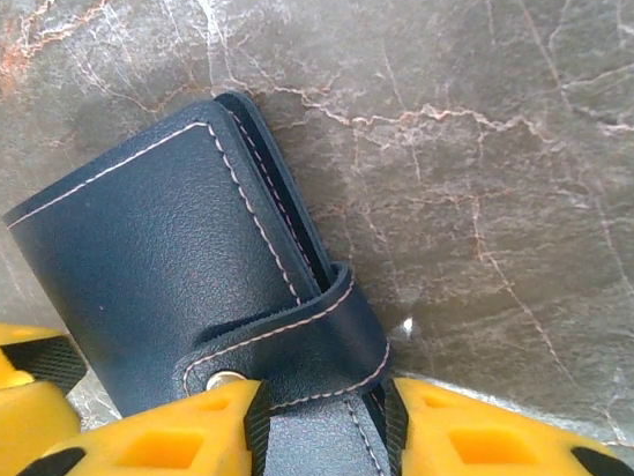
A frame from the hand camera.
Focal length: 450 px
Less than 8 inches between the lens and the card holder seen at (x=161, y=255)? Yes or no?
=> yes
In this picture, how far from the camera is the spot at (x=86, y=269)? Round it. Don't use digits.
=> four inches
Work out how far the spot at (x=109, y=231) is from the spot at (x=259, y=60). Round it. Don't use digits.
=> two inches
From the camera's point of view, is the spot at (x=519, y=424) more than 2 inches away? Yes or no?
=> yes
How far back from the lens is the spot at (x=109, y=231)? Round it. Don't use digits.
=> four inches
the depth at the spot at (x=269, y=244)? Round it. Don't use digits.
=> three inches
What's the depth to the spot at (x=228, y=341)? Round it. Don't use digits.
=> four inches
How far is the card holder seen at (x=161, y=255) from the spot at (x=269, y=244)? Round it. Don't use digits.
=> one inch
